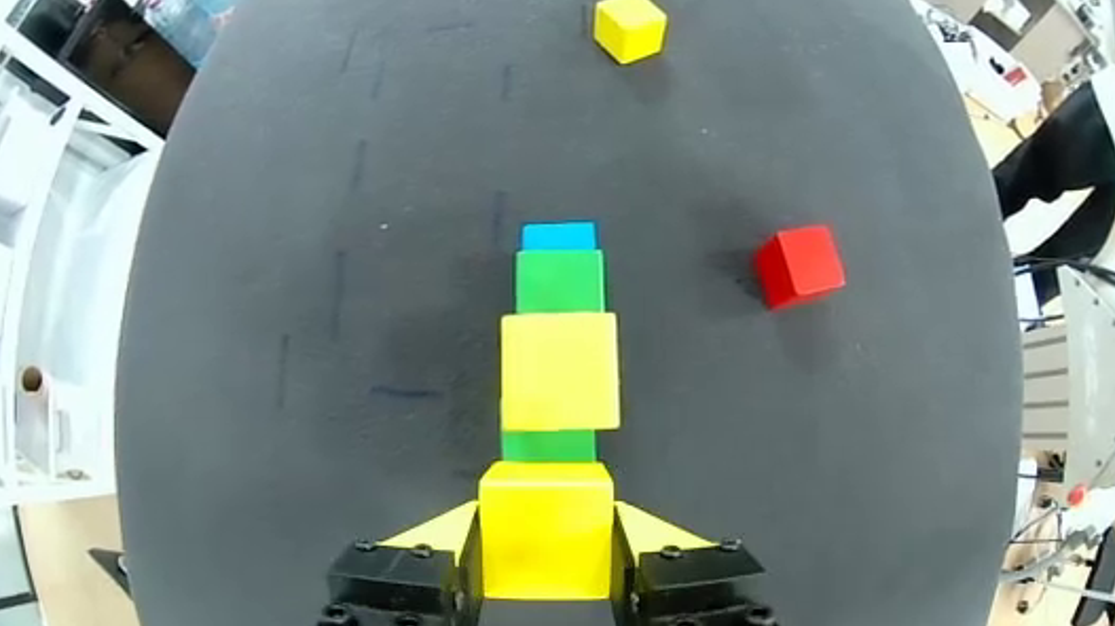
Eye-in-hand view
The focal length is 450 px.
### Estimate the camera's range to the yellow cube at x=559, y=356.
~11.7 centimeters

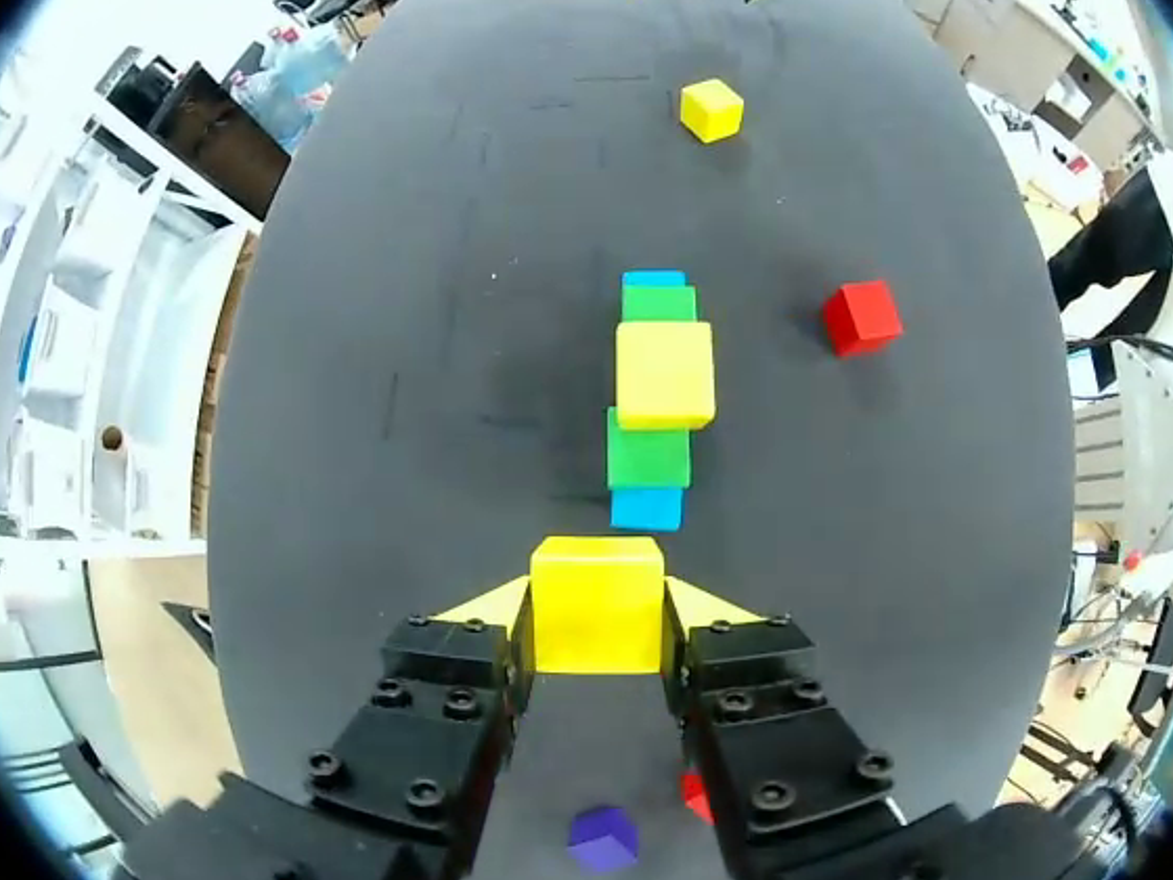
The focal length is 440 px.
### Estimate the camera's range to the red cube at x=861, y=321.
~19.2 centimeters

